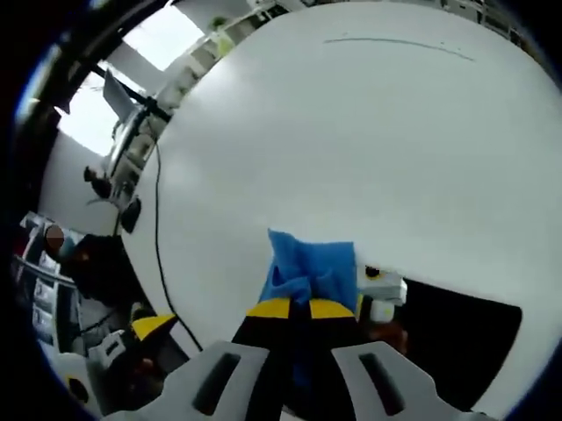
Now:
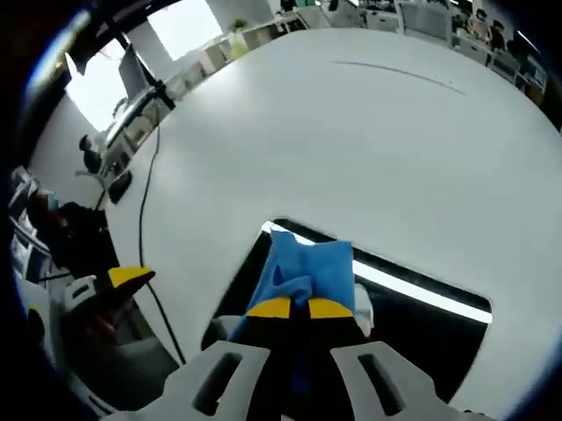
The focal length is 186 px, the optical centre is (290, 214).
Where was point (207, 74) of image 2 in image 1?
[199, 76]
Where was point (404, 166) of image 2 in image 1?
[432, 158]
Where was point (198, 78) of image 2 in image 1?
[190, 82]
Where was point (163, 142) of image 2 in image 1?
[165, 160]
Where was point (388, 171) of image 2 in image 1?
[416, 168]
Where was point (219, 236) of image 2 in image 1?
[240, 264]
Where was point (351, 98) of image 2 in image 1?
[357, 80]
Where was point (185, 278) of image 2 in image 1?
[213, 309]
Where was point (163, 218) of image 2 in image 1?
[179, 246]
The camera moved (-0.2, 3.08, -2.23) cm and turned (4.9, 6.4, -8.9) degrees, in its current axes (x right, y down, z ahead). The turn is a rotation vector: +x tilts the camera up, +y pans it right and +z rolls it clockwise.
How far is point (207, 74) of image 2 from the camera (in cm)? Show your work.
In image 1: (199, 76)
Lens distortion: too large to triangulate
Depth by eye: about 323.0 cm
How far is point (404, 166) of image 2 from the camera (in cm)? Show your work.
In image 1: (432, 158)
Lens distortion: too large to triangulate
Depth by eye: about 16.0 cm
